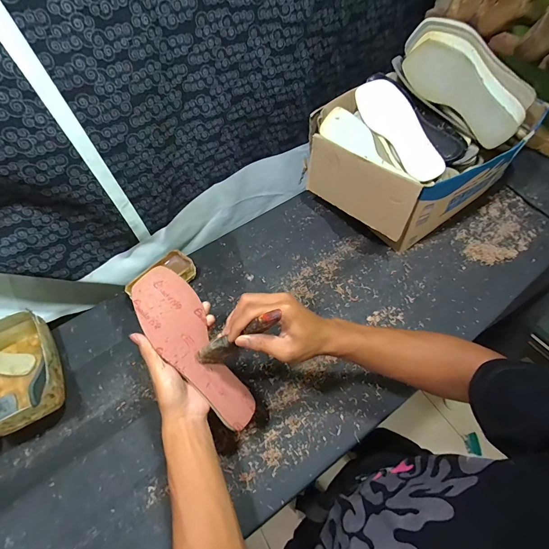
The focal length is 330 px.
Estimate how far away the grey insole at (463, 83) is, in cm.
61.0
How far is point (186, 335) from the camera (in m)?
0.42
